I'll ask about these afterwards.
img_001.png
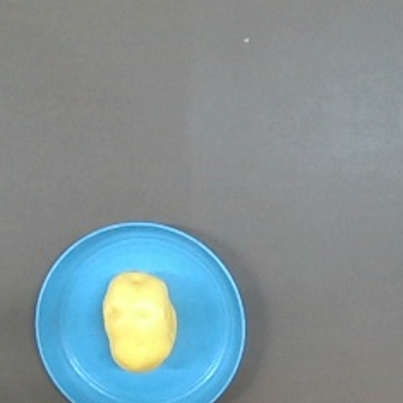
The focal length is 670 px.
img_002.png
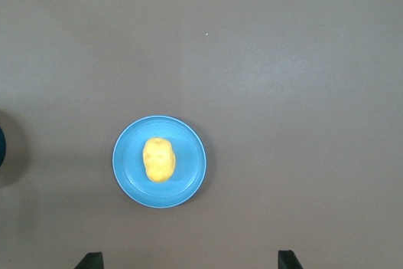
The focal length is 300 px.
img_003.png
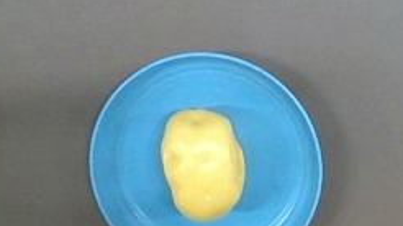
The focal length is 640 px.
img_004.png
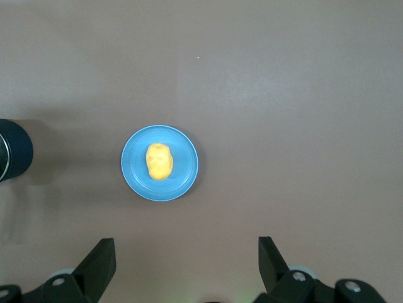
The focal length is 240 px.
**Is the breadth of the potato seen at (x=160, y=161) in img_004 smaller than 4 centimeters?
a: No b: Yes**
a

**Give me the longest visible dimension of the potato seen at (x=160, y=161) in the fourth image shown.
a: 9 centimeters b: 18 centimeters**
a

